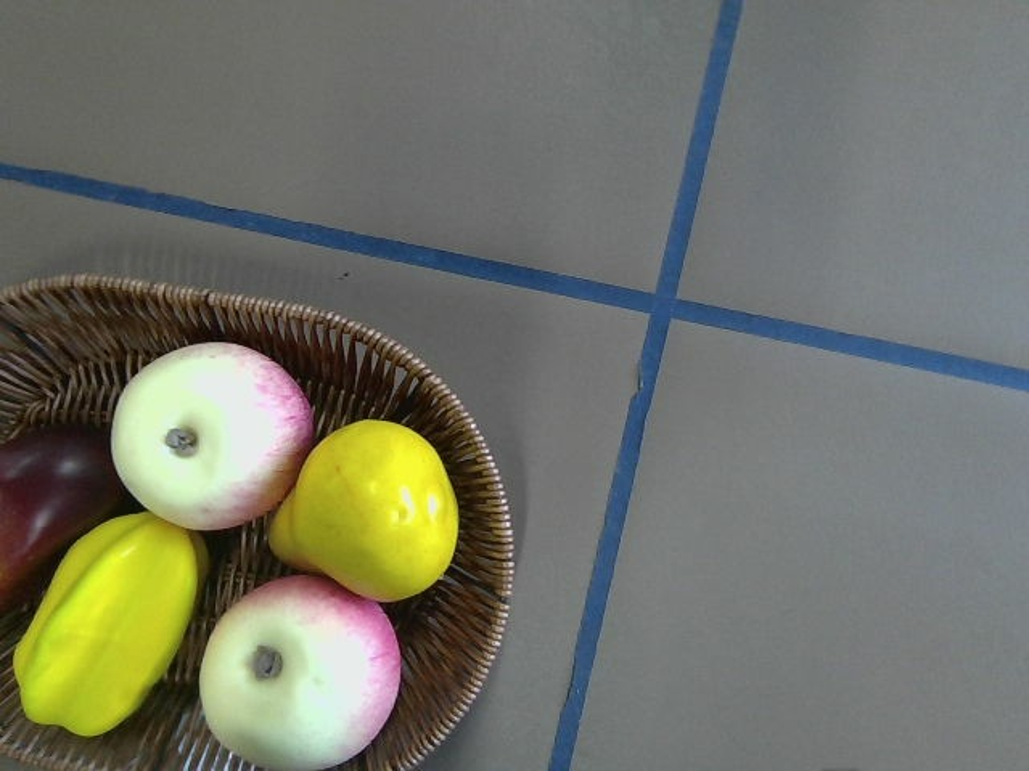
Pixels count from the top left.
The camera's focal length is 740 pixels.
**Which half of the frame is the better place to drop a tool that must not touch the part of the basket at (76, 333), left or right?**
Right

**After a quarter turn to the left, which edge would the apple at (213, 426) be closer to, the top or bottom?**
Bottom

